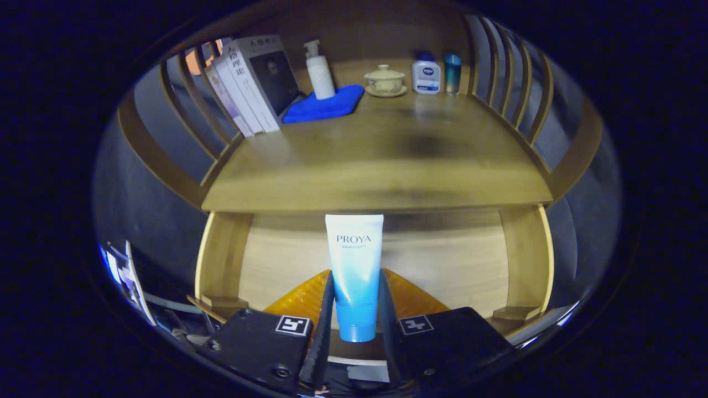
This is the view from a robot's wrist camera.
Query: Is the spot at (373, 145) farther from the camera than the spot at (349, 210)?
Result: Yes.
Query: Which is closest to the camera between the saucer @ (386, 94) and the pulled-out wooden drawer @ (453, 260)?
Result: The pulled-out wooden drawer.
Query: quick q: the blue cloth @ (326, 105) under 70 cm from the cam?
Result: Yes.
